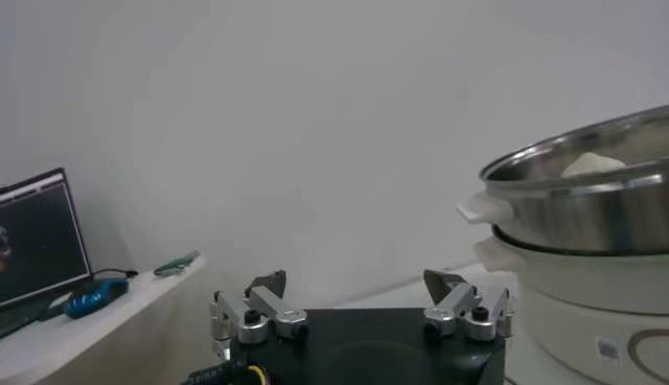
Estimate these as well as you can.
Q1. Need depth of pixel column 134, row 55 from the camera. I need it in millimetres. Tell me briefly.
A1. Along the camera's viewing axis, pixel column 134, row 55 is 705 millimetres out.

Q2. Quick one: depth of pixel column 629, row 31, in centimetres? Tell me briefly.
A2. The camera sees pixel column 629, row 31 at a depth of 62.7 centimetres.

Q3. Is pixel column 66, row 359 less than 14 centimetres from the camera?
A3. no

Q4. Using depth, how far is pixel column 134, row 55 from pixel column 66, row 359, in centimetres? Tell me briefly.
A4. Pixel column 66, row 359 lies at a distance from pixel column 134, row 55 of about 59.9 centimetres.

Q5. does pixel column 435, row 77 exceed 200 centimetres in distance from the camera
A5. no

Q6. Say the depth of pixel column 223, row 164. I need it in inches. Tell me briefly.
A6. Measured from the camera, pixel column 223, row 164 is 28.5 inches away.

